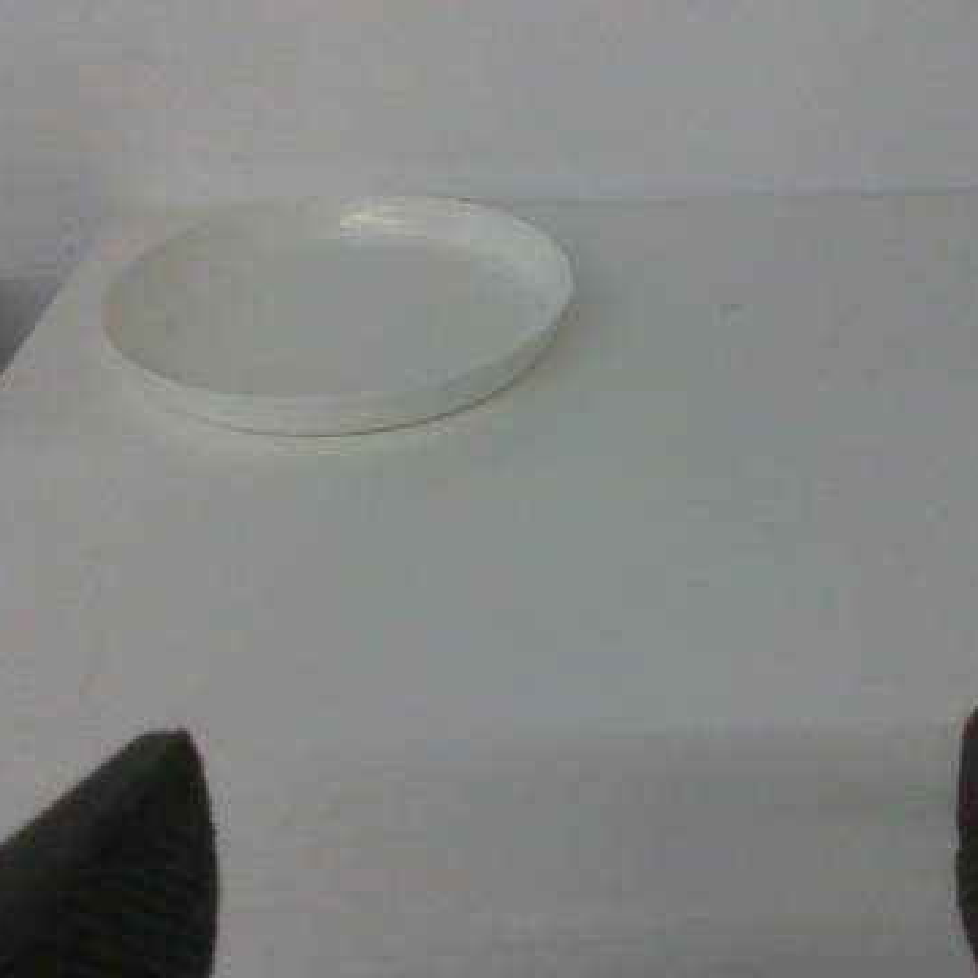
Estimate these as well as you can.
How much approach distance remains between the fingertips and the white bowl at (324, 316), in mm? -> 409 millimetres forward.
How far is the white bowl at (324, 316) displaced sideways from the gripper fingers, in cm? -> Roughly 10.0 centimetres to the left.
